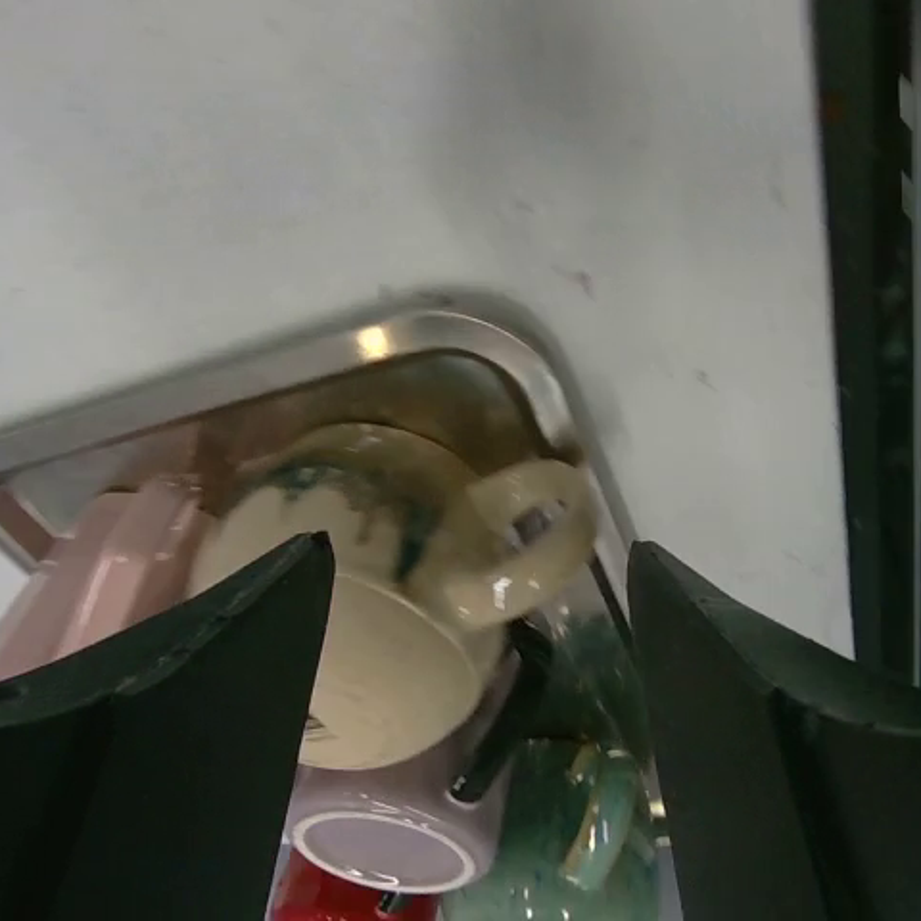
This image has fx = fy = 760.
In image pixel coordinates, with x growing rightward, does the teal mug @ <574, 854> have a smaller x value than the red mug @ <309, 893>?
no
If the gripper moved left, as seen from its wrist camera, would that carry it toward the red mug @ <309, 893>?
yes
